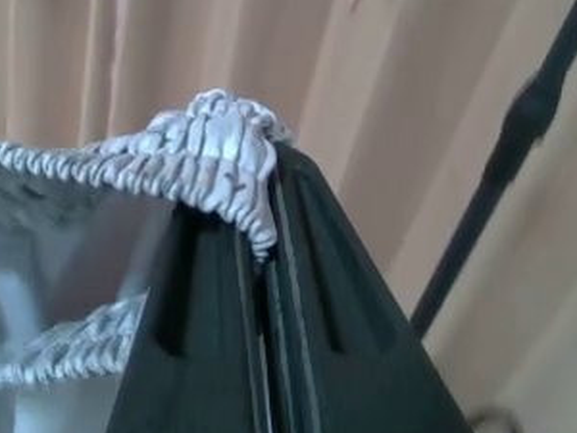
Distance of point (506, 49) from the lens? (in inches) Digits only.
26.6
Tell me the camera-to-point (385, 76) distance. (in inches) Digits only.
29.4
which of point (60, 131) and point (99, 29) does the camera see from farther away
point (60, 131)
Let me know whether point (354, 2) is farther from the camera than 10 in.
yes
